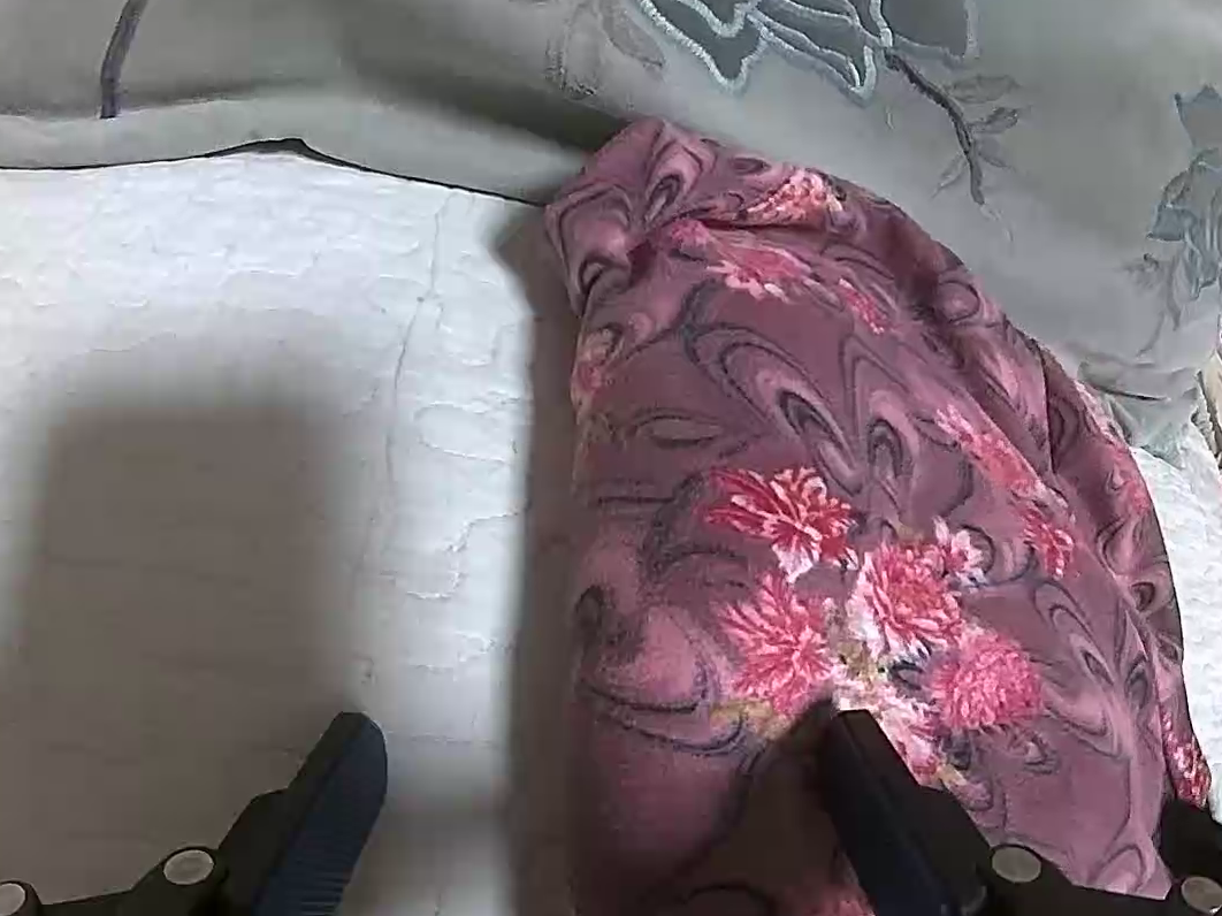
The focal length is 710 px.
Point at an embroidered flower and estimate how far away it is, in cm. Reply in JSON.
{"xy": [787, 511], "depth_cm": 11.8}
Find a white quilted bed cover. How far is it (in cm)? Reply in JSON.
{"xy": [104, 480], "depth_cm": 12.4}
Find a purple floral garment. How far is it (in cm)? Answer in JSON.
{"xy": [839, 485], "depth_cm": 12.5}
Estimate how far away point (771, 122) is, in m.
0.189
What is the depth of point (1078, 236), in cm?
22.2
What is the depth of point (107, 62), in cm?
14.2
